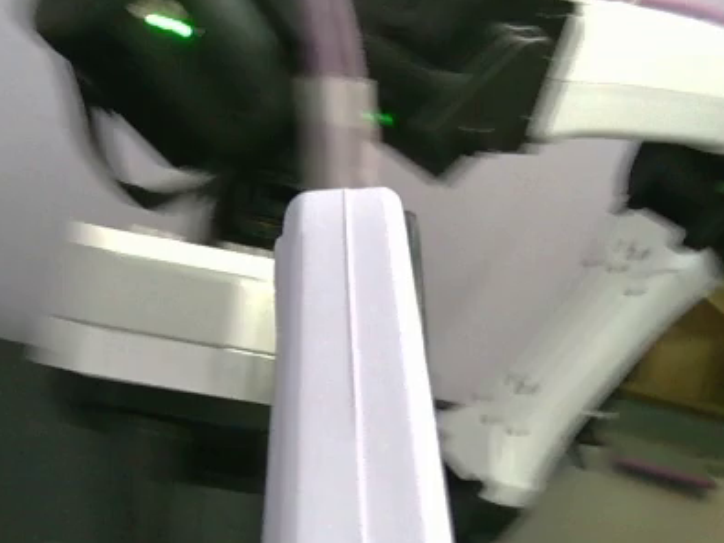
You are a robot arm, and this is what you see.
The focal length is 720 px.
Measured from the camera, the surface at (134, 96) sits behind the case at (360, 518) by 5.5 inches.
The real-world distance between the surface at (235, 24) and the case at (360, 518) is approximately 6.8 inches.
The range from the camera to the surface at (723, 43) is 13.4 inches.
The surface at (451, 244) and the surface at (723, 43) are 16.1 inches apart.
